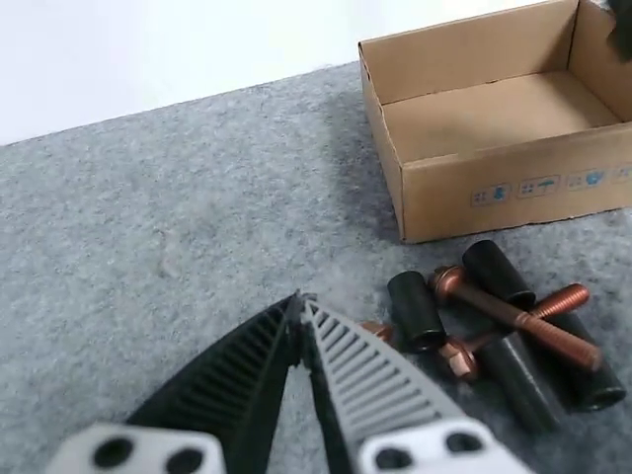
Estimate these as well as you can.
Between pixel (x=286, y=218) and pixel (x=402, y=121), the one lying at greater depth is pixel (x=402, y=121).
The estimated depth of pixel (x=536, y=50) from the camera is 31.0 cm.
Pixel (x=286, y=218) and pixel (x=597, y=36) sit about 22.9 cm from each other.
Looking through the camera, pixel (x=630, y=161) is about 20.2 cm away.
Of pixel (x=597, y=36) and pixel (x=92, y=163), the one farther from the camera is pixel (x=92, y=163).
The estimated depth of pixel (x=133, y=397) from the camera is 21.1 cm.
